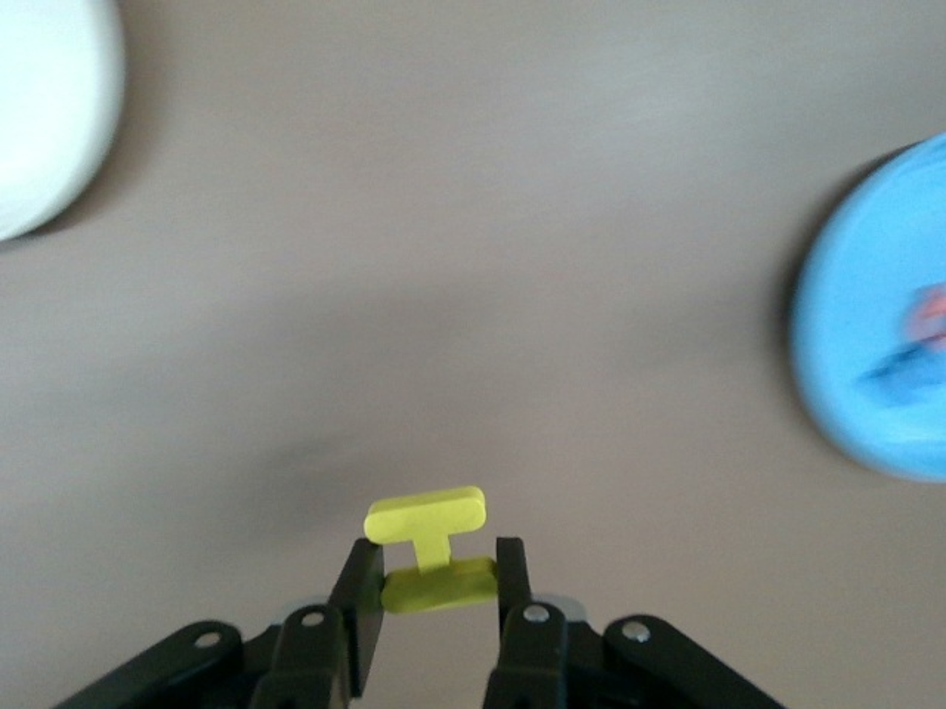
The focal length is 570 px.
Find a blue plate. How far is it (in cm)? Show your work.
Location: (858, 340)
Endpoints: (866, 177), (866, 466)
Size in pixels = 466 - 177 = 289 px
Actual size ≈ 16.3 cm
Distance = focal length · actual size / size in pixels = 570 · 16.3 / 289 = 32.1 cm
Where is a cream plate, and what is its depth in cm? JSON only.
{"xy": [37, 120], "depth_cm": 29.6}
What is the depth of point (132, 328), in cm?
32.9
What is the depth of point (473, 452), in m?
0.348
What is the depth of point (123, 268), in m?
0.321
